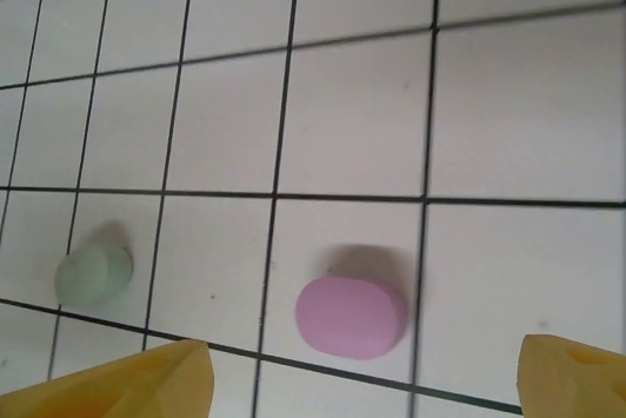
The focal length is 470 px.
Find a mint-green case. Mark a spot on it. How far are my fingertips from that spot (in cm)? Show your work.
Where the fingertips would meet: pixel (364, 362), depth: about 9.3 cm
Mint-green case: pixel (93, 272), depth: about 32.5 cm
Ahead = object depth - fingertip depth = 32.5 - 9.3 = 23.2 cm
Right of the fingertips: about -18.6 cm
Down from the fingertips: about 2.3 cm
Total distance = sqrt(ahead^2 + right^2 + down^2) = sqrt(23.2^2 + (-18.6)^2 + 2.3^2) = 29.8 cm
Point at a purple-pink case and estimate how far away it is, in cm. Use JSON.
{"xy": [352, 314], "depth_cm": 23.7}
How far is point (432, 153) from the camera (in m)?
0.258
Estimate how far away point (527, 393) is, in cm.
8.7
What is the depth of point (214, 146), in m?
0.327
